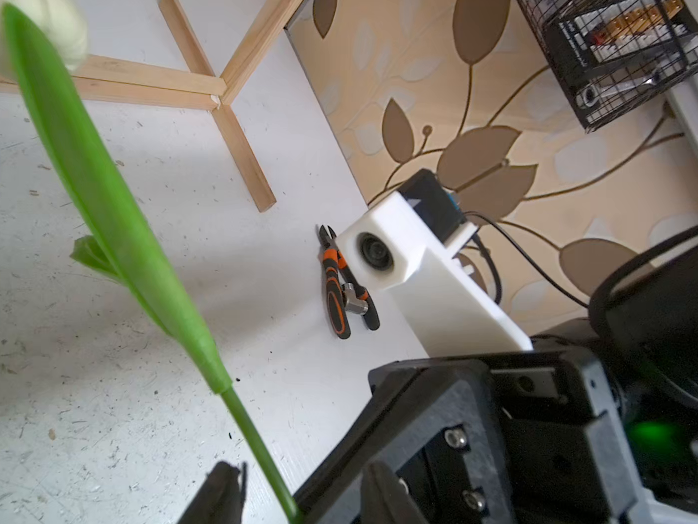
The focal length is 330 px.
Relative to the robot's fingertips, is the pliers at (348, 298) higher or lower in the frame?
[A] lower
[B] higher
[B]
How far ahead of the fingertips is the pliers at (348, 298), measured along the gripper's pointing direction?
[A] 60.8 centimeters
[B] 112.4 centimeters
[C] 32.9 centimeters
[C]
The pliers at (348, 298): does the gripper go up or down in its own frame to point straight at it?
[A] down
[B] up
[A]
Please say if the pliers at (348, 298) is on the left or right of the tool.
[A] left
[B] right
[B]
